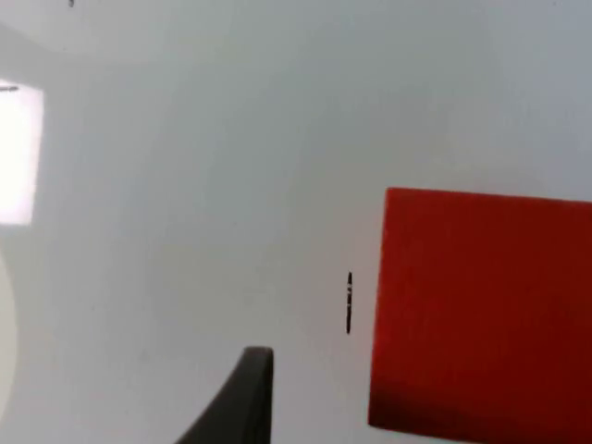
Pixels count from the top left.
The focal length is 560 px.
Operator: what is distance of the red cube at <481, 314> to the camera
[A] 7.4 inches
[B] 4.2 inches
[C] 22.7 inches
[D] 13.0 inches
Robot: B
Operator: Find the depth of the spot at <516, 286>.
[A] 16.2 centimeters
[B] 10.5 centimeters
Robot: B
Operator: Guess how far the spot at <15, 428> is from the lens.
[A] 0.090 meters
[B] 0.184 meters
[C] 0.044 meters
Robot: B
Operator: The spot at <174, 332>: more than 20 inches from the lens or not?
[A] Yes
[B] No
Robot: B
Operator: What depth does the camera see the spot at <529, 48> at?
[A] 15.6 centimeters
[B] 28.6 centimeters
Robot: A
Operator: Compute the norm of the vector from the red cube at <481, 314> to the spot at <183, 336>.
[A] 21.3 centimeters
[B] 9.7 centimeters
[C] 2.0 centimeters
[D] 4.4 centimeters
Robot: B
